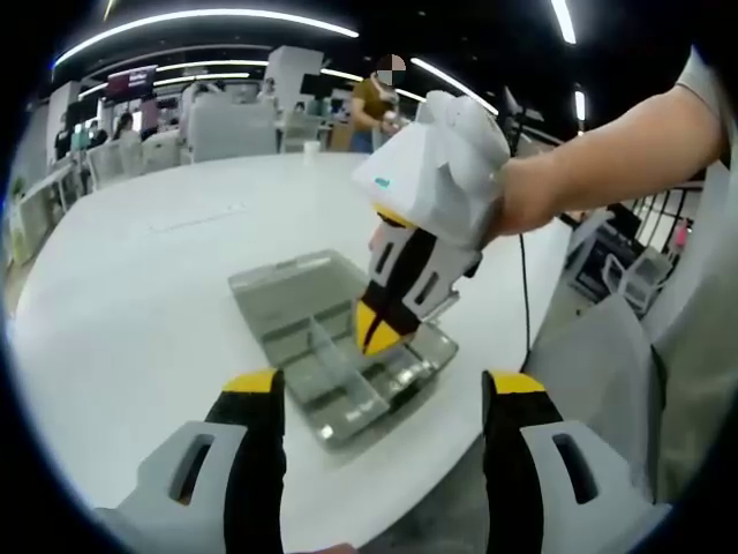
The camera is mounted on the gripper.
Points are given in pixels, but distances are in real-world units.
Can you estimate how far the spot at pixel (330, 193) is from the spot at pixel (354, 69)? Around 489 cm.
What distance is there between the spot at pixel (543, 241) and the spot at pixel (179, 223)? Around 113 cm.
Let me check the distance from the spot at pixel (458, 109) to the spot at pixel (186, 391). Around 31 cm.
which is deeper the spot at pixel (431, 424) or the spot at pixel (330, 193) The spot at pixel (330, 193).
Which has the larger depth value, the spot at pixel (186, 391) or the spot at pixel (458, 109)? The spot at pixel (186, 391).
Need to know if the spot at pixel (543, 241) is further from the camera than the spot at pixel (354, 69). No.
So how far away from us is the spot at pixel (179, 223) in this picture? Around 38 cm.
